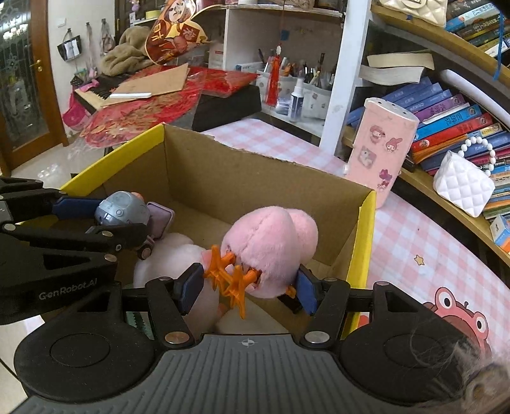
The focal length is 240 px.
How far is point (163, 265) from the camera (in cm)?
17.5
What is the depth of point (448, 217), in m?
0.342
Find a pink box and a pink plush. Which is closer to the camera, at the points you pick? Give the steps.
Pink box: at (386, 130), depth ≈ 26.2 cm
Pink plush: at (270, 240), depth ≈ 11.3 cm
Depths: 11.3 < 26.2
Closer: pink plush
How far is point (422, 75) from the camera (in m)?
0.308
